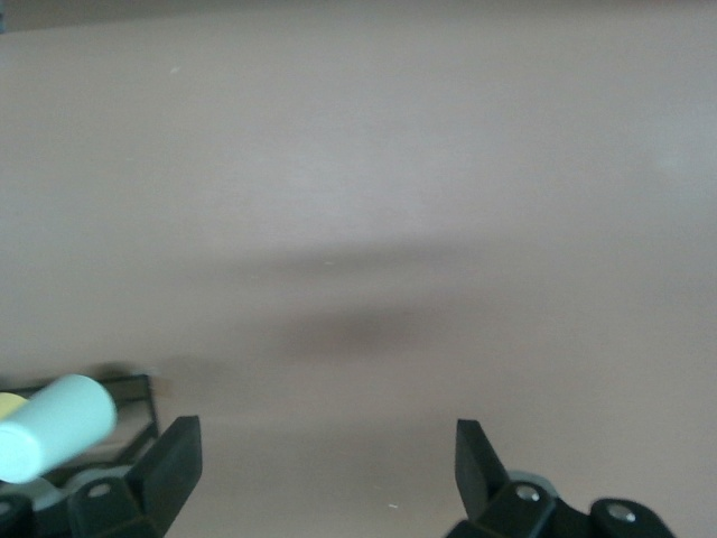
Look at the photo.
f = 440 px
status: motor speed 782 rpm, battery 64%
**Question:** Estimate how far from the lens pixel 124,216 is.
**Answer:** 0.498 m.

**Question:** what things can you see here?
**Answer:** there's a mint-green cup, a bit of something yellow, a black rack-like frame and two black gripper fingers over a plain greyish surface.

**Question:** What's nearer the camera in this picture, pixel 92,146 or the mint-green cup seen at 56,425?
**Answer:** The mint-green cup seen at 56,425.

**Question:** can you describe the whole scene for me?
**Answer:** the view looks onto a mostly bare, slightly shiny greyish surface with some soft dark shadows or reflections. black gripper fingers poke in at the bottom left and bottom right. a few items, including a pale green cup and a black frame, are bunched in the lower left corner.

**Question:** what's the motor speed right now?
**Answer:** 782 rpm

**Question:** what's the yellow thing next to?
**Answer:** it's right next to the mint-green cup, partly hidden behind it.

